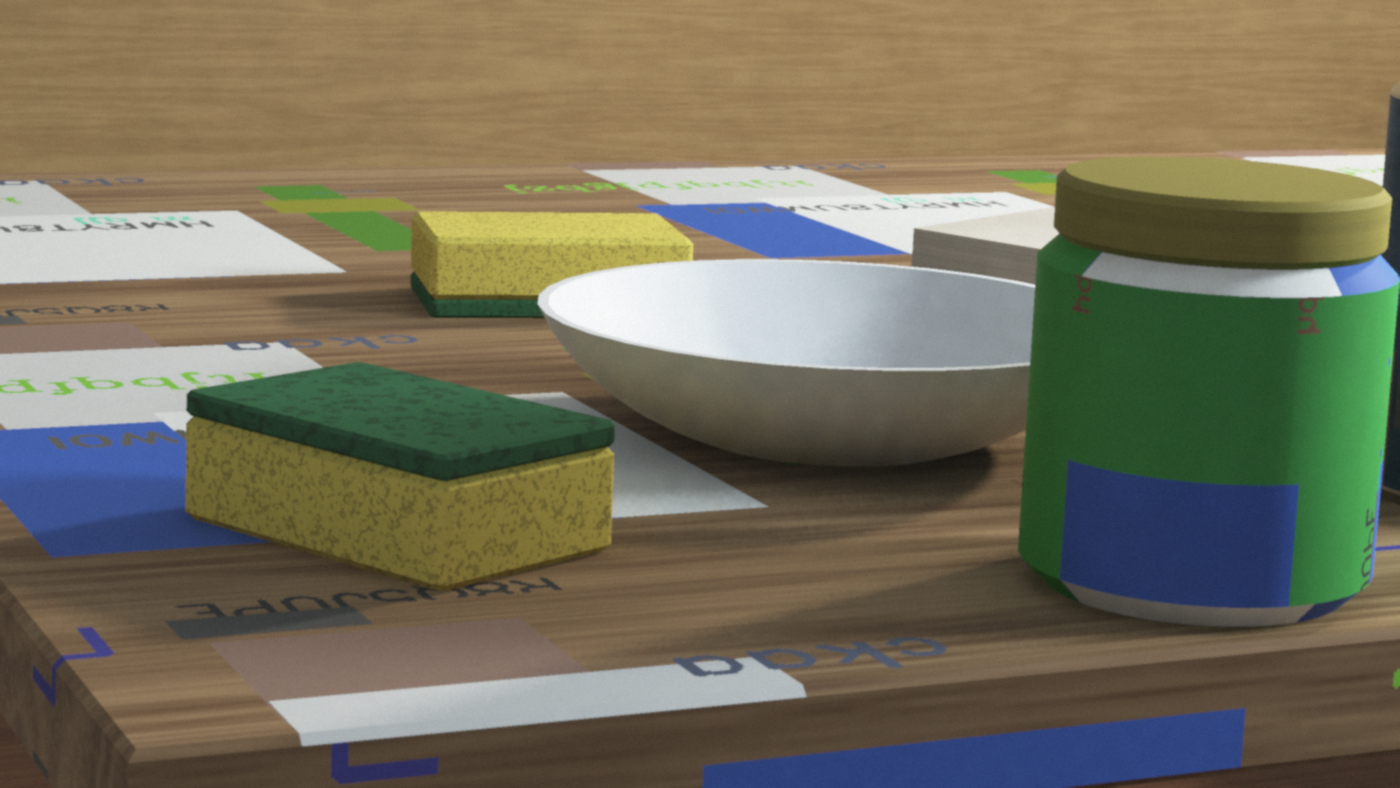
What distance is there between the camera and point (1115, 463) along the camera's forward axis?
68.0cm

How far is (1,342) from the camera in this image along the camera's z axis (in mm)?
936

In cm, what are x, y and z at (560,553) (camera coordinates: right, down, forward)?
(-3.2, 3.7, 71.1)

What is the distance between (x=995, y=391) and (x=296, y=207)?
1.644 ft

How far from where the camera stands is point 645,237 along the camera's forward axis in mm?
1016

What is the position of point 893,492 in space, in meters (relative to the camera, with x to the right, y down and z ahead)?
(0.050, 0.025, 0.795)

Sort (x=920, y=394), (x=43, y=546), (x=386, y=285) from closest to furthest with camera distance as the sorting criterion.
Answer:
(x=43, y=546) < (x=920, y=394) < (x=386, y=285)

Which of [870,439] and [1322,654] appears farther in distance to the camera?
[870,439]

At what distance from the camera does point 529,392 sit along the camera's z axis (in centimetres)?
89.7

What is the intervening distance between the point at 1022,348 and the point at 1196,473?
8.70 inches

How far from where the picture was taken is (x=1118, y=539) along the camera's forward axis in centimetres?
68.2

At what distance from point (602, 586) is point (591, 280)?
0.675 ft

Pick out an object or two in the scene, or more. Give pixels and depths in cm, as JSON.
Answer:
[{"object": "jar", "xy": [1209, 389], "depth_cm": 66.8}]

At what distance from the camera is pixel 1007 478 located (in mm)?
816

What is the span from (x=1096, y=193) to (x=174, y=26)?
111.02 inches

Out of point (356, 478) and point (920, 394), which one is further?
point (920, 394)

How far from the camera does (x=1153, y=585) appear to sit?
680 millimetres

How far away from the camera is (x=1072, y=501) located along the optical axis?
2.261ft
